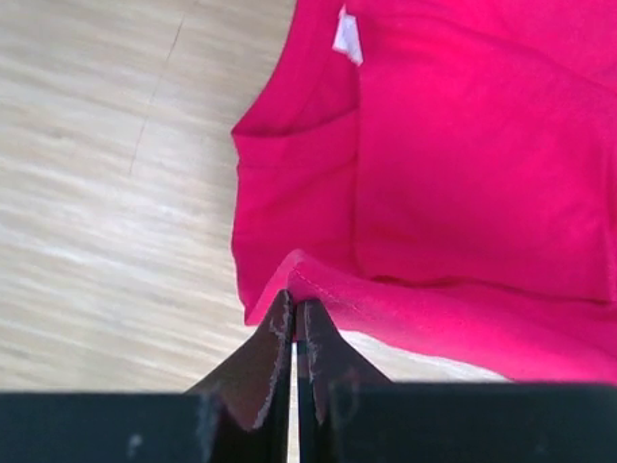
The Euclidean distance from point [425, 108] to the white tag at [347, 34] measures 2.5 inches.
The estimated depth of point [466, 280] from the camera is 13.3 inches.
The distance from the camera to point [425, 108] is 12.6 inches.
